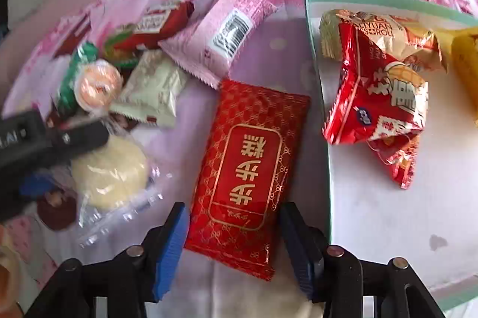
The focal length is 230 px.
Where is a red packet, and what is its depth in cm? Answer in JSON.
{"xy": [258, 124], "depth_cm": 13.8}
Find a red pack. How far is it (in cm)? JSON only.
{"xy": [382, 97], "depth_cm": 9.0}
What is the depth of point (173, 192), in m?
0.15
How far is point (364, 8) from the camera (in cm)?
14.2
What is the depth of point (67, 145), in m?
0.10
